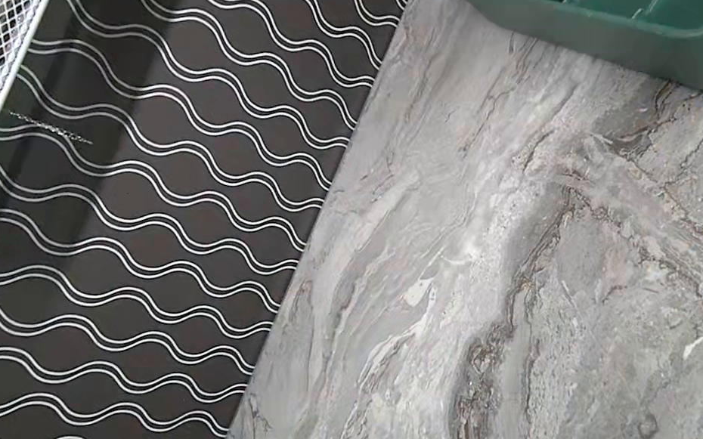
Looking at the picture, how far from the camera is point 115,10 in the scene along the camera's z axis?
0.567 meters

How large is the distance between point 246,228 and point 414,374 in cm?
30.9

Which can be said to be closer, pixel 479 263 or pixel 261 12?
pixel 479 263

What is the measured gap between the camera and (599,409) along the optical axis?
0.287 meters

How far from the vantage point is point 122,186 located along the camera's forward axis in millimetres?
601

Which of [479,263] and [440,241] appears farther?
[440,241]

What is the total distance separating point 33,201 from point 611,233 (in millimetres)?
536

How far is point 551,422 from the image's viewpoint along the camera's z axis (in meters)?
0.312

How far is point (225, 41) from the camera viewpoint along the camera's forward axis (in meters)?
0.612

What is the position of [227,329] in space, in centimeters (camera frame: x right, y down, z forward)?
(-14.3, 12.8, 67.9)

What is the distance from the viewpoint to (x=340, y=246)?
59.4cm

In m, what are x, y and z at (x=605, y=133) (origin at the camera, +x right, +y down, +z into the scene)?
(0.188, -0.061, 0.346)

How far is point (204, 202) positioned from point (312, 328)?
18.4 cm

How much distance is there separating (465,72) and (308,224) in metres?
0.289

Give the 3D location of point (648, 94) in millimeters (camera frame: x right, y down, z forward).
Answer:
(210, -84, 326)

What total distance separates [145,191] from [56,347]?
174 mm

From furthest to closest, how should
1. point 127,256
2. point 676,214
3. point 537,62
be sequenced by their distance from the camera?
point 127,256 > point 537,62 > point 676,214

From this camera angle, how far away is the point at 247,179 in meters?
0.652

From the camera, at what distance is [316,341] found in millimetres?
575

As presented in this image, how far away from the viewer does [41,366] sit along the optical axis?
1.984 ft

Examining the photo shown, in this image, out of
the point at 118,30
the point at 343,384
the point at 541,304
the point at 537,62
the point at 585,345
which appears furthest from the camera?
the point at 118,30

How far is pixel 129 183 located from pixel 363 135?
250mm
